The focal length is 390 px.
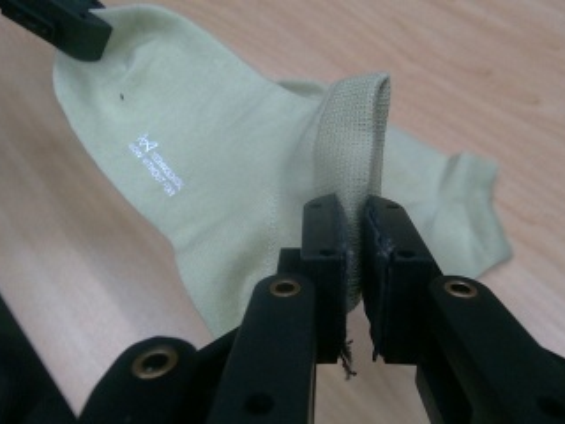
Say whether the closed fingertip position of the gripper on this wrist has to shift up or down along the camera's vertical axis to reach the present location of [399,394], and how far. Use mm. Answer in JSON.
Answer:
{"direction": "down", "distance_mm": 87}

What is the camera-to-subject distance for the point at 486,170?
0.811 feet

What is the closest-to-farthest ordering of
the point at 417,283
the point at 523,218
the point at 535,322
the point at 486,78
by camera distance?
the point at 417,283, the point at 535,322, the point at 523,218, the point at 486,78

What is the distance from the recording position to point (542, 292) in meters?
0.21

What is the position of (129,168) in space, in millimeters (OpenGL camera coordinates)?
(-65, 19, -171)

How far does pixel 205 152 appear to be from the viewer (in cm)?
16.3

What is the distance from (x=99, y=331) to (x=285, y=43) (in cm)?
25.4

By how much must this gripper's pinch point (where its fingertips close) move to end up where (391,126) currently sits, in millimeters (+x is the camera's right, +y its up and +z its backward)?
(61, 68, -161)

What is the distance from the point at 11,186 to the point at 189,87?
0.18m

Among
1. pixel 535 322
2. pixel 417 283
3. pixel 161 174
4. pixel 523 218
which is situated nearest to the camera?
pixel 417 283

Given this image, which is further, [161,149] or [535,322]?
[535,322]

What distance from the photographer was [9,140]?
29.4cm

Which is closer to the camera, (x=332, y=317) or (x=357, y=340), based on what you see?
(x=332, y=317)

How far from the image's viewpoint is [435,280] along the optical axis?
0.232 ft

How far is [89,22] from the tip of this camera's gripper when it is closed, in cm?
15.0

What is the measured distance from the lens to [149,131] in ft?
0.57

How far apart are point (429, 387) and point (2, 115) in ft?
1.16

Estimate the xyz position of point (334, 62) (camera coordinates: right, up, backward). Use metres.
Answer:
(0.043, 0.120, -0.307)

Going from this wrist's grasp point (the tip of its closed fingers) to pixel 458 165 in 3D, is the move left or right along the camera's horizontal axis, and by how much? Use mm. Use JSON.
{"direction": "right", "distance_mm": 100}

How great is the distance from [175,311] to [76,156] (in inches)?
5.61

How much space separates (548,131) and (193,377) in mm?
297

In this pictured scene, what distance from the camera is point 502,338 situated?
0.06 metres

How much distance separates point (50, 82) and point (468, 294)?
357 mm

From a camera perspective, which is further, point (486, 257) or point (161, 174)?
point (486, 257)

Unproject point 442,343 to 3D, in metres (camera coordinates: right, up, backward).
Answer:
(0.027, -0.022, -0.062)

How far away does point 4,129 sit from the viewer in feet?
0.98

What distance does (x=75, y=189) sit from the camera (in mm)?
268
